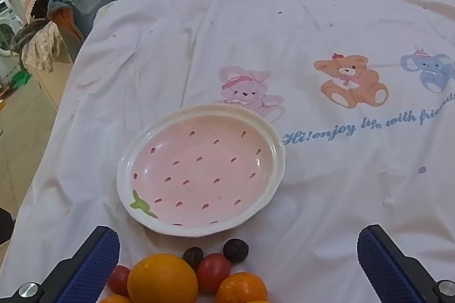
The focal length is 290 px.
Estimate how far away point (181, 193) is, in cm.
33.1
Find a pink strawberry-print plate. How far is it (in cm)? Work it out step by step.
Position in the image: (274, 147)
Edges: (127, 212), (274, 131)
Apparent size = √((274 - 127)² + (212 - 131)²) = 168 px
Physical size ≈ 19.6 cm
Distance from the camera = focal length · physical size / apparent size = 290 · 19.6 / 168 = 33.8 cm
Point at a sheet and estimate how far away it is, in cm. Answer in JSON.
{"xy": [390, 185], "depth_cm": 28.3}
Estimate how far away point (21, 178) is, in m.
1.126
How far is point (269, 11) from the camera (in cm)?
64.4
